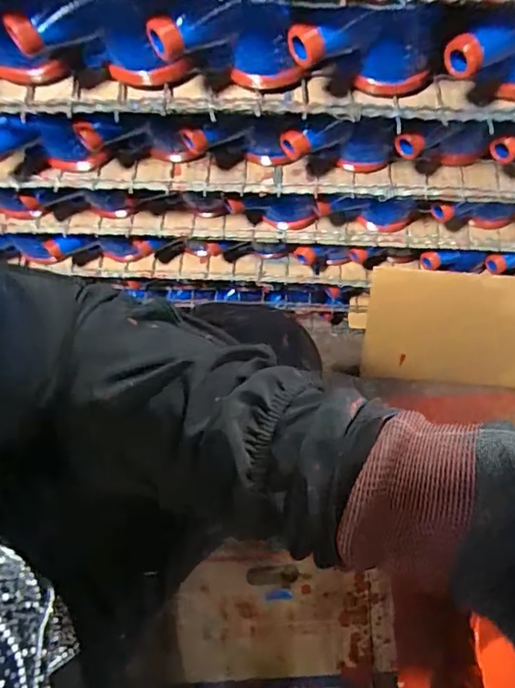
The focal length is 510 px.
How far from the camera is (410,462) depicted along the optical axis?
195 mm

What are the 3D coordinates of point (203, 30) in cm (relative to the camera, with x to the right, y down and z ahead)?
(-3.2, -21.8, 38.2)

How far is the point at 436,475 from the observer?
189mm

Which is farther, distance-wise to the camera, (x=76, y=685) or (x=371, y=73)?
(x=371, y=73)

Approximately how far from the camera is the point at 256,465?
228mm

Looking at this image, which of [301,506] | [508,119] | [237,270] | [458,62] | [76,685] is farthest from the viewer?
[237,270]

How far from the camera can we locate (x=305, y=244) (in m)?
0.615

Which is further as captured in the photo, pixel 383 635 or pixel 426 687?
pixel 383 635

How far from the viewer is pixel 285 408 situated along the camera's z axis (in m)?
0.233

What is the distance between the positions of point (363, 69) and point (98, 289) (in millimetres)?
257

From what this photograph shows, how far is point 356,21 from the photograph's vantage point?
34.5 centimetres

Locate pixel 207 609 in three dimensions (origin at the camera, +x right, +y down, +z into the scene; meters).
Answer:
(-0.061, 0.371, 0.714)

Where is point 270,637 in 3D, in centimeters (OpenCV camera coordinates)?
(2.3, 39.8, 67.7)

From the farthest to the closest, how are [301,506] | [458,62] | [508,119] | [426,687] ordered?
[426,687], [508,119], [458,62], [301,506]

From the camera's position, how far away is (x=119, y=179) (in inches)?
21.10

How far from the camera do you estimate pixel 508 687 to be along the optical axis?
1.257 ft

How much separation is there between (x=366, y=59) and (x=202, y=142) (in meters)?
0.167

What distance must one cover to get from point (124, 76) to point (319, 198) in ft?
0.640

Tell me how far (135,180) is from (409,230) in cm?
29.8

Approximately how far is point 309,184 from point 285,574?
1.731 ft

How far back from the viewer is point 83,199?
0.628m

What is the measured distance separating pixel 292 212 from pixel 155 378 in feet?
1.208

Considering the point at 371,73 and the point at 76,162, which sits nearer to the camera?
the point at 371,73
